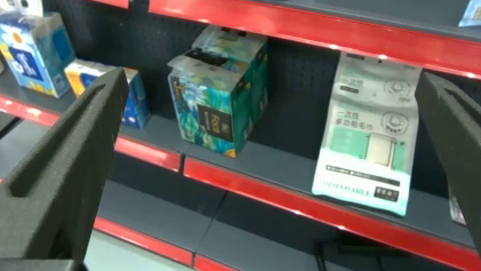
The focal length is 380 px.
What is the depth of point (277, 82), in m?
0.894
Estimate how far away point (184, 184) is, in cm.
109.5
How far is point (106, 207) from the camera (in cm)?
103.2
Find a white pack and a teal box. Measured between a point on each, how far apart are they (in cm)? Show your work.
White pack: pixel (367, 136), depth ≈ 70.5 cm
Teal box: pixel (214, 89), depth ≈ 65.3 cm
Difference in the image plane ≈ 29.6 cm
Depth difference = 70.5 - 65.3 = 5.2 cm
Straight-line distance = sqrt(difference in the image plane^2 + depth difference^2) = sqrt(29.6^2 + 5.2^2) = 30.1 cm
